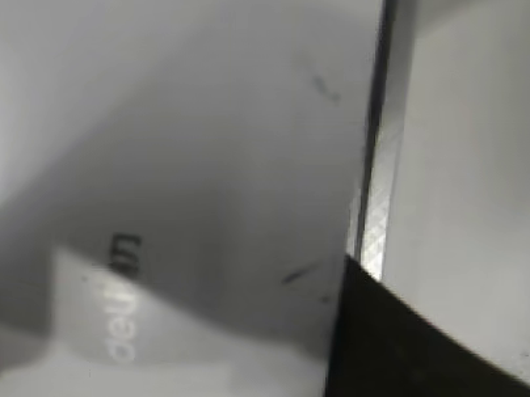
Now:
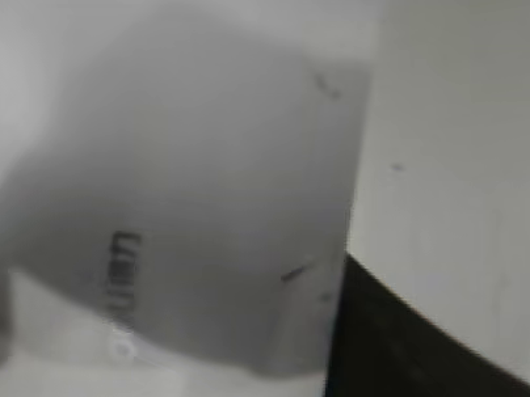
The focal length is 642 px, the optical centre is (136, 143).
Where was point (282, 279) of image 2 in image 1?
moved
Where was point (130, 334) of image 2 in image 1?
moved
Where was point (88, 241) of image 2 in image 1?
moved
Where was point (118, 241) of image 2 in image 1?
moved
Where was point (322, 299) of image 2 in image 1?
moved
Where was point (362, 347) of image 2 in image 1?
on the gripper
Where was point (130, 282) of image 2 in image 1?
moved
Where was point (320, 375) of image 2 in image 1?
moved
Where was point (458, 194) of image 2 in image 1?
out of view
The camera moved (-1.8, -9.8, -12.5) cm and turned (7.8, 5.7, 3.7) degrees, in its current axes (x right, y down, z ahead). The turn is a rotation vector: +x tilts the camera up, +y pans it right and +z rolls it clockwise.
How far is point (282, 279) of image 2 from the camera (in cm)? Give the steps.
Same point in image 1: it moved, so can't triangulate
Estimated depth ≈ 9.2 cm
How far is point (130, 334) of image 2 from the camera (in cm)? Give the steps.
Same point in image 1: it moved, so can't triangulate
Estimated depth ≈ 9.6 cm
